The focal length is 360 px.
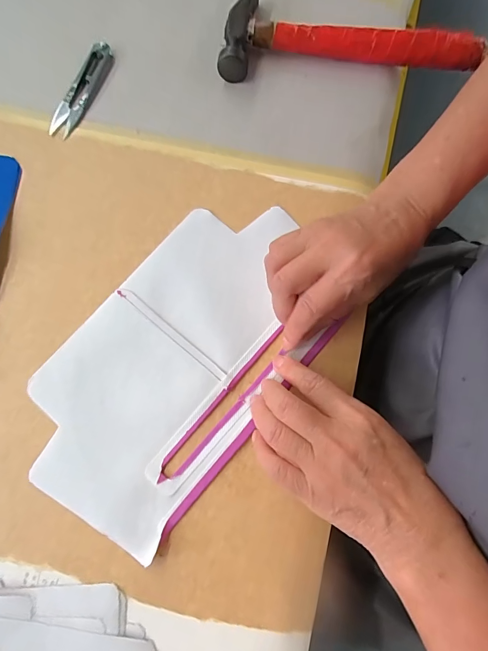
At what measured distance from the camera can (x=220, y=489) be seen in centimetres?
28.2

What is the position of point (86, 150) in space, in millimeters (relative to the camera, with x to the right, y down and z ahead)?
(-146, -163, 337)

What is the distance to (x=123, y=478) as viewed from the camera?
28.0 cm

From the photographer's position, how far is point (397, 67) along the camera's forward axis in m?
0.35

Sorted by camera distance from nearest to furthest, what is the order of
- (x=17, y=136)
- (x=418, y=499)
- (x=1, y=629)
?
(x=418, y=499) → (x=1, y=629) → (x=17, y=136)

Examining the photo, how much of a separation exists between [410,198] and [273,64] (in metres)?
0.20

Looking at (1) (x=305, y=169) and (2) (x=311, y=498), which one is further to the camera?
(1) (x=305, y=169)

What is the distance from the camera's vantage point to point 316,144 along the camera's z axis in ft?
1.16

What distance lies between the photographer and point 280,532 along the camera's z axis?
0.910 feet

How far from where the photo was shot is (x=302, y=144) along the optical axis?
0.35 meters

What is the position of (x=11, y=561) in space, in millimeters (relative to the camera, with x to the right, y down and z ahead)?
(-176, 178, 275)

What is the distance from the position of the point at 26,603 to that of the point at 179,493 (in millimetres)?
132

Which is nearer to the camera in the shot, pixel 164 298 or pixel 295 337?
pixel 295 337

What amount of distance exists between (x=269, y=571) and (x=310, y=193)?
0.31 m

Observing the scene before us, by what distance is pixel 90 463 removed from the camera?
0.28 meters

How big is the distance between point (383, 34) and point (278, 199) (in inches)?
7.28

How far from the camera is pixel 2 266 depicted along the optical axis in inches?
12.53

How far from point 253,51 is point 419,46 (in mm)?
153

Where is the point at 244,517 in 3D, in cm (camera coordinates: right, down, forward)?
(0.1, 14.8, 28.0)

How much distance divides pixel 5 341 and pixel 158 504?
0.611 ft

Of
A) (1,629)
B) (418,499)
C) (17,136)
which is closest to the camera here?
(418,499)

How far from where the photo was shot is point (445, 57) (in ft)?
1.10
